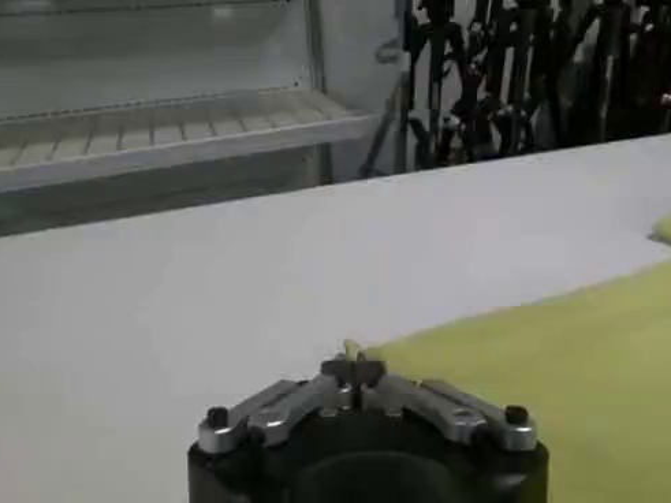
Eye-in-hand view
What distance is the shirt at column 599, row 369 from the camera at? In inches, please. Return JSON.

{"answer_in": 8.9}

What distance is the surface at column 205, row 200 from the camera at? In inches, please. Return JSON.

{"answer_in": 47.6}

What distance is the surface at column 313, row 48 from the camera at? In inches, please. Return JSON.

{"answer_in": 45.1}

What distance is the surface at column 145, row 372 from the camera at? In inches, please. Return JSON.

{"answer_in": 9.3}

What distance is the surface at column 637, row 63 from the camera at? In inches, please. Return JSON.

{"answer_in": 48.0}

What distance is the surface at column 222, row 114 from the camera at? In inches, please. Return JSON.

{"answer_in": 39.3}

